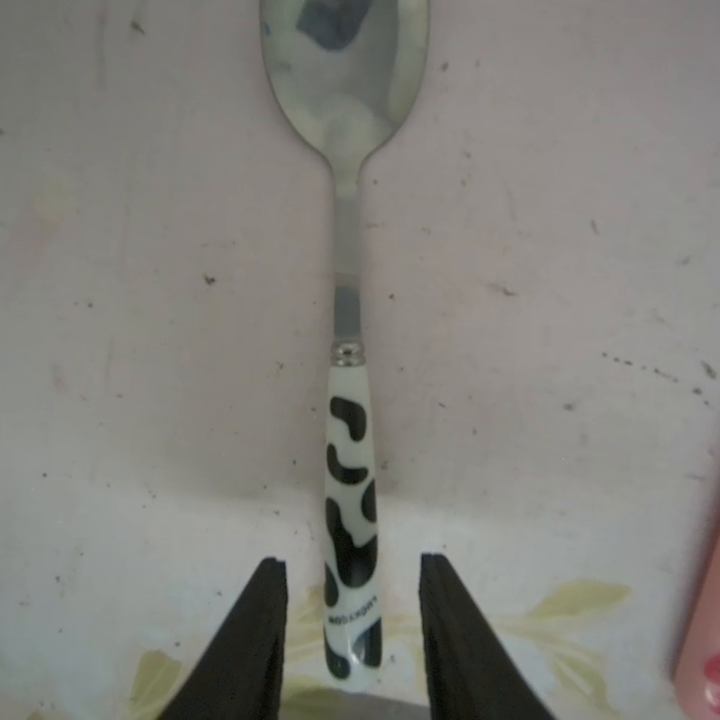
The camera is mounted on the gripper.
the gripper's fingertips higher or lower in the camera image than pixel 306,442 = Lower.
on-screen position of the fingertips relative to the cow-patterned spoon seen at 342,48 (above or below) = Below.
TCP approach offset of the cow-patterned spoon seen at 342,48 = 56 millimeters.
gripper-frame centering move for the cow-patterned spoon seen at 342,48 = 3 millimeters to the left / 105 millimeters up.
